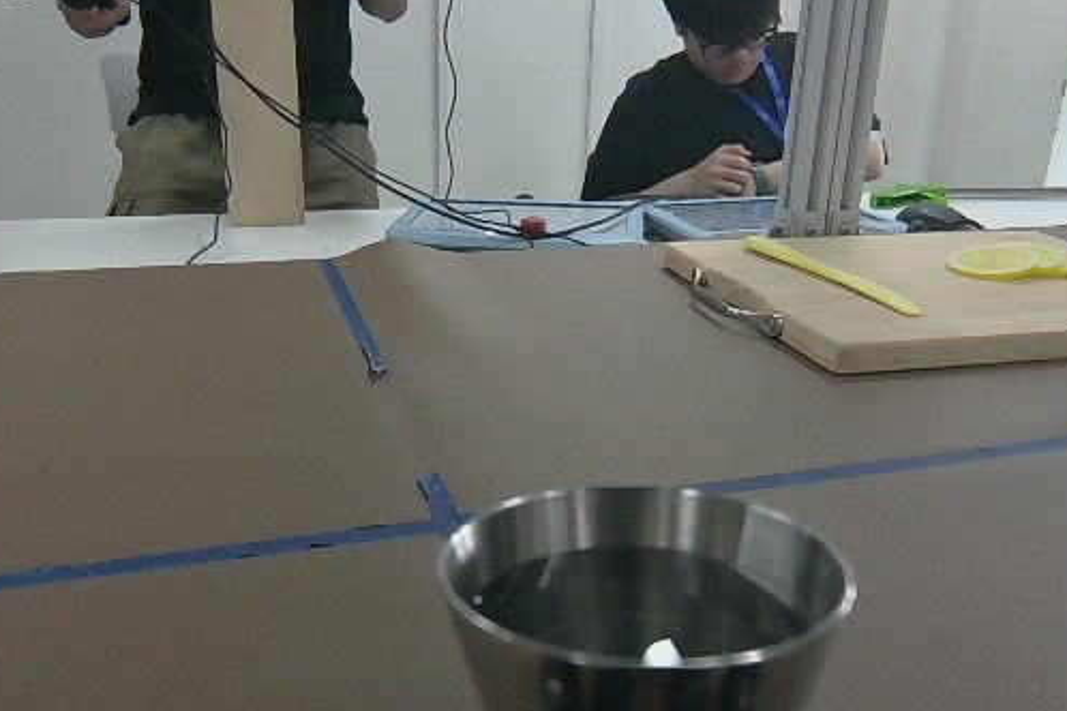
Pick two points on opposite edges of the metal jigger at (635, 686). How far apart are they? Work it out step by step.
Real size ~ 5.3 cm
Edges: (478, 686), (810, 686)
Size in the image = 810 - 478 = 332 px
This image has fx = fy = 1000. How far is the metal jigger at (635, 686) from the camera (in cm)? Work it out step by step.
Distance = focal length * real size / size in the image = 1000 * 5.3 / 332 = 16.0 cm
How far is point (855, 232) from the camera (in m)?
0.815
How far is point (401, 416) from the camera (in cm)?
45.9
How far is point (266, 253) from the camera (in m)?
1.145
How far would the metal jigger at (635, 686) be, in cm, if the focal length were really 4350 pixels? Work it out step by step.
Distance = focal length * real size / size in the image = 4350 * 5.3 / 332 = 69.4 cm
